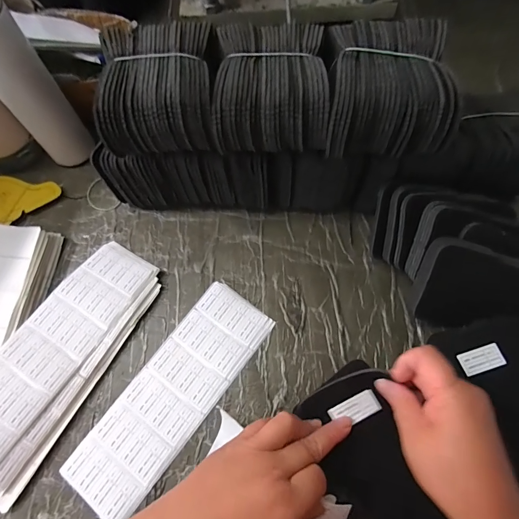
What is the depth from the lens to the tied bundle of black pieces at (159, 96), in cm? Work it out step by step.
Edges: (152, 24), (152, 153)
True span parallel to the image plane ≈ 13.8 cm
Span in the image = 153 − 24 = 129 px
Focal length ≈ 330 px
Depth = focal length × true span / span in the image = 330 × 13.8 / 129 = 35.3 cm
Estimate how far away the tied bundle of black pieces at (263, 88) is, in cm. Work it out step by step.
Edges: (270, 26), (270, 152)
True span parallel to the image plane ≈ 13.3 cm
Span in the image = 152 − 26 = 126 px
Depth = focal length × true span / span in the image = 330 × 13.3 / 126 = 34.8 cm
